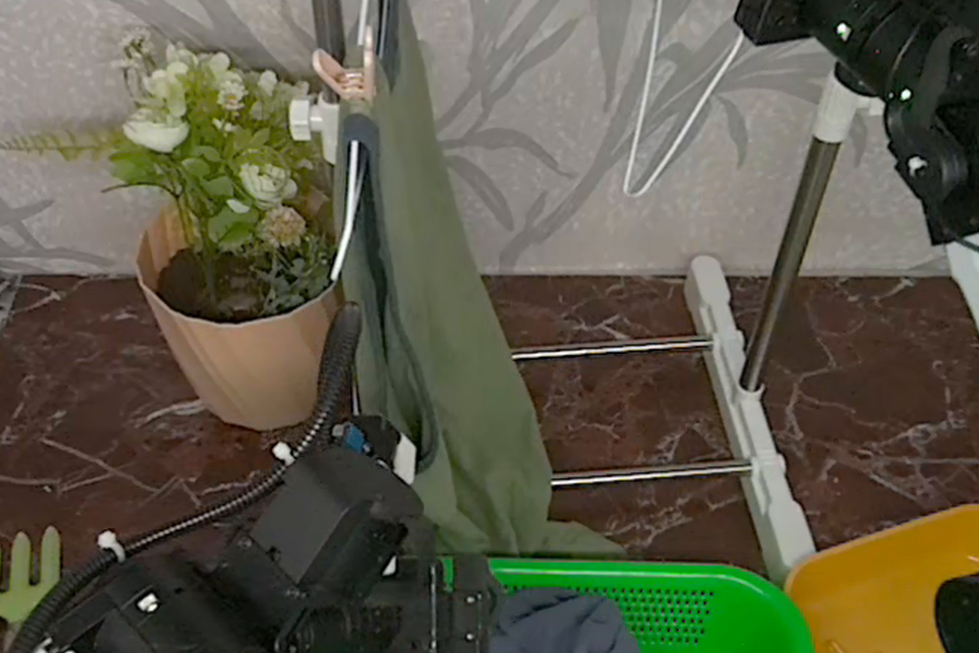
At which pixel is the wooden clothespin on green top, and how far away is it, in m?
(345, 85), 0.626 m
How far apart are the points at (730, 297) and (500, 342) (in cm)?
27.3
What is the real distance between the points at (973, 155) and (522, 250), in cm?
73.8
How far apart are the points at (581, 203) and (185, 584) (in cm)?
79.4
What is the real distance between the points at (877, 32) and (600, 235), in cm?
64.1
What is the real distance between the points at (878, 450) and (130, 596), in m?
0.814
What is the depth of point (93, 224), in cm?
121.2
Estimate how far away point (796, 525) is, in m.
0.983
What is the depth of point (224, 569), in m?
0.536
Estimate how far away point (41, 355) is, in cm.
117.2
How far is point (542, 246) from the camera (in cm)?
124.4
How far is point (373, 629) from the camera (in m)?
0.607
